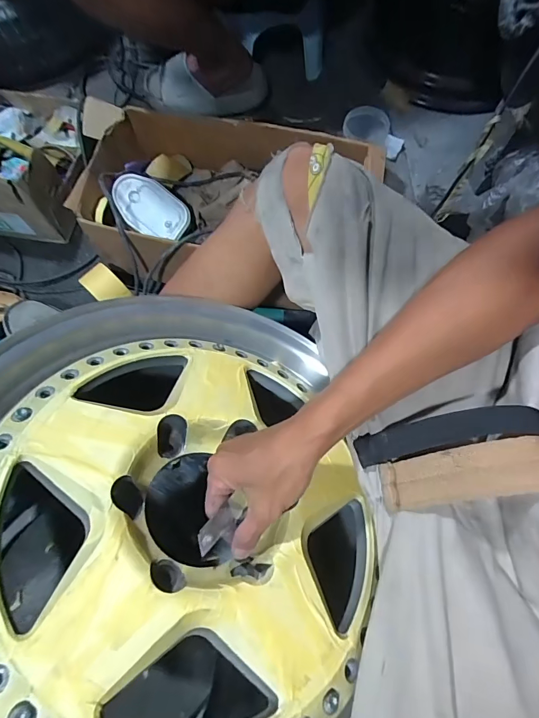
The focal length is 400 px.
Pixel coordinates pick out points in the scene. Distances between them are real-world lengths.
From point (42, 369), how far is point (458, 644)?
42.6 centimetres

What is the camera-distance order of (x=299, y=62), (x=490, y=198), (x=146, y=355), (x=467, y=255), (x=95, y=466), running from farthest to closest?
(x=299, y=62), (x=490, y=198), (x=146, y=355), (x=95, y=466), (x=467, y=255)

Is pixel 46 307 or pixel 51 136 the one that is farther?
pixel 51 136

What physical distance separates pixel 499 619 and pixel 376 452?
136mm

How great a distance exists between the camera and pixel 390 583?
287 mm

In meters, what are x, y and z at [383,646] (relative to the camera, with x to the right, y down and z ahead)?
(0.076, 0.191, 0.265)

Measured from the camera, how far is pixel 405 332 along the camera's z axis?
0.304 metres

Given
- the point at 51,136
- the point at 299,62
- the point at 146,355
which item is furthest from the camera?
the point at 299,62

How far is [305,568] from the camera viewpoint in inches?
13.83

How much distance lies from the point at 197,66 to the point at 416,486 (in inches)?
34.46

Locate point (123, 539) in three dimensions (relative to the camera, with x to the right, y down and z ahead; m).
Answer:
(-0.114, 0.141, 0.310)

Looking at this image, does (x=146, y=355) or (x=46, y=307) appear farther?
(x=46, y=307)

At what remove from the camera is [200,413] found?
40.6 centimetres

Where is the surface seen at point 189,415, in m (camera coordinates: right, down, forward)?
(-0.080, 0.057, 0.401)

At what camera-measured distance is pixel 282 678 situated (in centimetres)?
29.9

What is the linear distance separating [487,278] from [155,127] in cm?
67.6

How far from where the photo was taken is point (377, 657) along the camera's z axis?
261 mm

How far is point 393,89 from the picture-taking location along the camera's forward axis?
90.8cm

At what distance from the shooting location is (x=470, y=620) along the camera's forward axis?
268 mm

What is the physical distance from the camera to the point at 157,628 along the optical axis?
0.288 metres

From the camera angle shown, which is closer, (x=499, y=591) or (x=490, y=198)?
(x=499, y=591)

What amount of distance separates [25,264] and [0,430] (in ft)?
1.776

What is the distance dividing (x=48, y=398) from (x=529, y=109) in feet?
2.290
